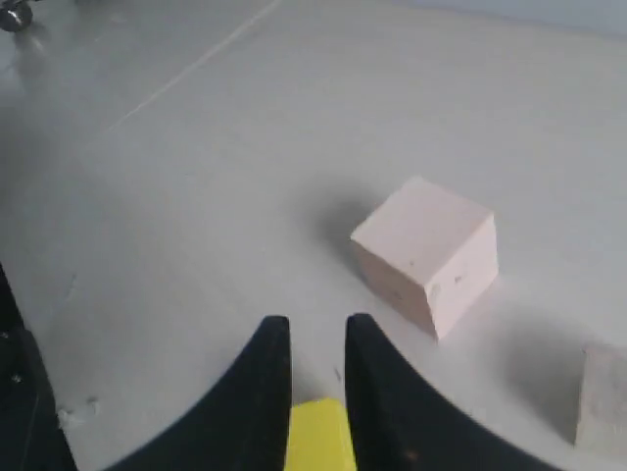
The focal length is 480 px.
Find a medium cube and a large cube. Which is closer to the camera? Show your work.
Medium cube: at (602, 396), depth ≈ 29.7 cm
Large cube: at (425, 252), depth ≈ 36.6 cm
Depths: 29.7 < 36.6
Answer: medium cube
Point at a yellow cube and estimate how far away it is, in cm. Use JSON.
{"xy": [316, 437], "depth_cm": 32.5}
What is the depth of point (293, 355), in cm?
44.0
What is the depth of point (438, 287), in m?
0.362
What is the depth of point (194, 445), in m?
0.066
